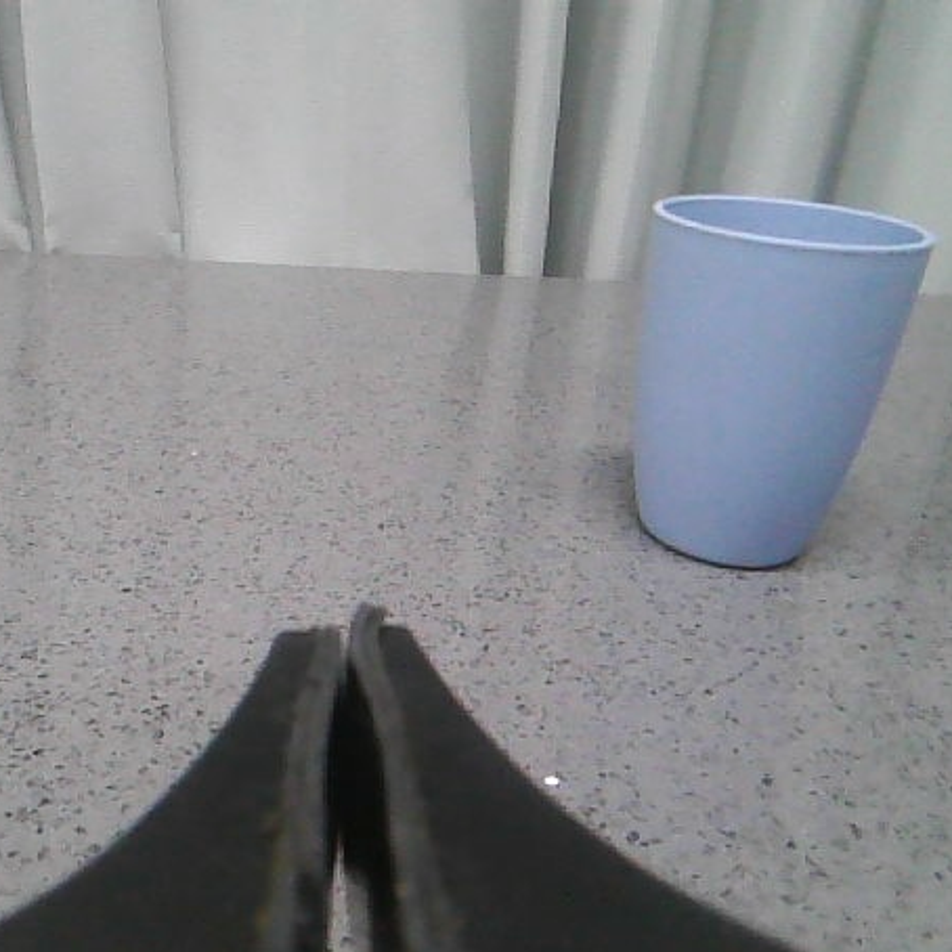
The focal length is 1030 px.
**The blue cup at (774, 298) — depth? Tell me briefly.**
From where the picture was taken, the blue cup at (774, 298) is about 11.1 inches away.

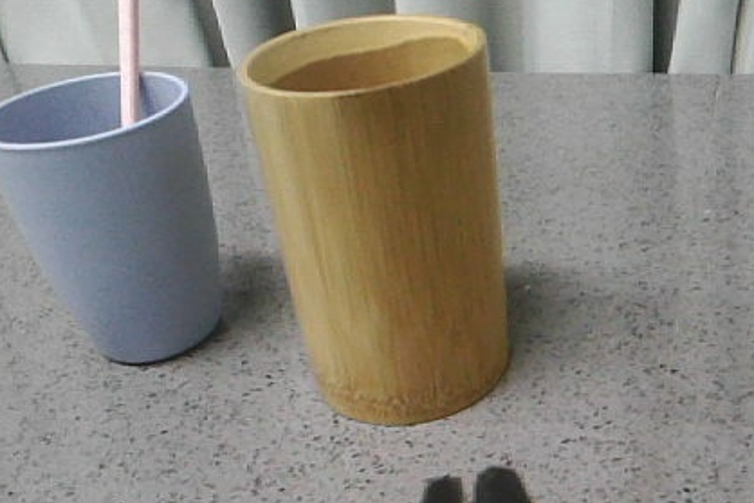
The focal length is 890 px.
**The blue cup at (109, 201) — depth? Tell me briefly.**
From where the picture was taken, the blue cup at (109, 201) is about 12.6 inches away.

